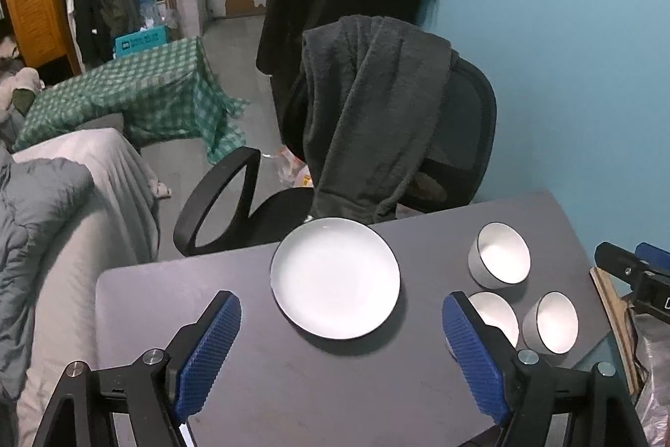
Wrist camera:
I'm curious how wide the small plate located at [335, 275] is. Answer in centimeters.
16.7 cm, roughly.
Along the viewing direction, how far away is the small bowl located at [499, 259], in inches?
Close to 18.0 in.
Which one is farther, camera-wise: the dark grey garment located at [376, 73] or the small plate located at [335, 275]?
the dark grey garment
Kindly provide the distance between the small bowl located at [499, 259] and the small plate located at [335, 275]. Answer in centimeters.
approx 28.0 cm
